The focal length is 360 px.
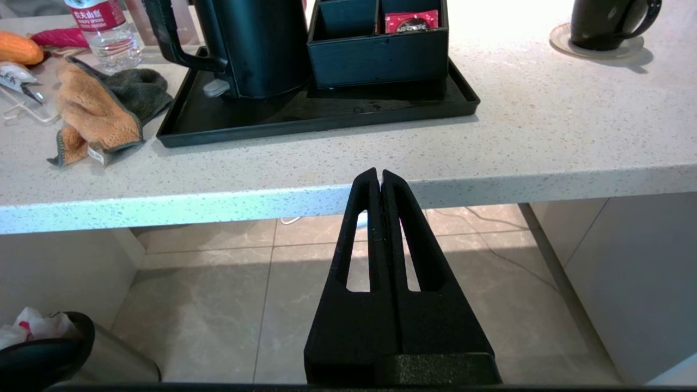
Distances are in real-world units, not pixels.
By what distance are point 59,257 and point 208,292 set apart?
1.582ft

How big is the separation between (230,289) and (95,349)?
48.9cm

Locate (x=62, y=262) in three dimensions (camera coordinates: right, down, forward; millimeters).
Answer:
(-926, 202, 1104)

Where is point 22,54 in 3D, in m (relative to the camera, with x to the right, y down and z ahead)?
(-0.545, -0.236, 0.574)

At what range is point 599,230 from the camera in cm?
102.7

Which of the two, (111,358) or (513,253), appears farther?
(513,253)

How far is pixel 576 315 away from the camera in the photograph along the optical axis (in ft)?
3.922

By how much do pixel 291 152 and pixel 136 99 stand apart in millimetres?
232

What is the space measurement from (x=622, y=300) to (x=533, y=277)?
344 millimetres

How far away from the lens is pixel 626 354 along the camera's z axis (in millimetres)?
982

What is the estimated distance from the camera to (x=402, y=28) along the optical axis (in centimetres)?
46.3

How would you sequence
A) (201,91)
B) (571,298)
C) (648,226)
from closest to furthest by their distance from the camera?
(201,91), (648,226), (571,298)

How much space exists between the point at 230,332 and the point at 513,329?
38.39 inches

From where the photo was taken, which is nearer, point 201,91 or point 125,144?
point 125,144

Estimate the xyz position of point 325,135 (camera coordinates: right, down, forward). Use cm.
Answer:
(-3.2, -7.3, 40.9)

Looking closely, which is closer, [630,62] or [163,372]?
[630,62]

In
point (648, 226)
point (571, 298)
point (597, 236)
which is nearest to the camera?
point (648, 226)

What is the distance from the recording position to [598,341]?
1.139 metres

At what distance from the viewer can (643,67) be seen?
473mm

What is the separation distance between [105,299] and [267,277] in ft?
1.905

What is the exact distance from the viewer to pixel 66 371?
2.930 ft

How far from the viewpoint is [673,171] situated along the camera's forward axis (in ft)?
1.156

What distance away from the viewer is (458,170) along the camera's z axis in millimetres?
356
